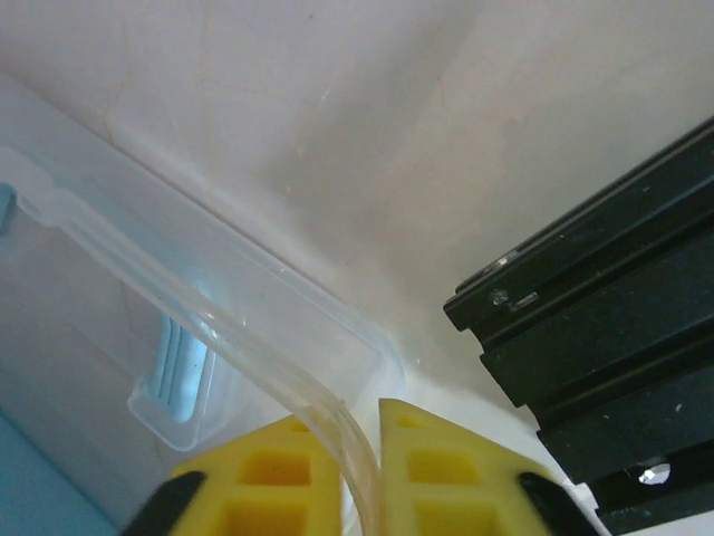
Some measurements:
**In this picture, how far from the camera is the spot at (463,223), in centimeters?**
10.6 cm

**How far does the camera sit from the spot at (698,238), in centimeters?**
7.4 cm

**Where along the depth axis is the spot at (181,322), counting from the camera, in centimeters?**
14.9 cm

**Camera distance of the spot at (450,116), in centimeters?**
10.2 cm

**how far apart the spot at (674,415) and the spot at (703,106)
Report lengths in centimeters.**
5.8 cm

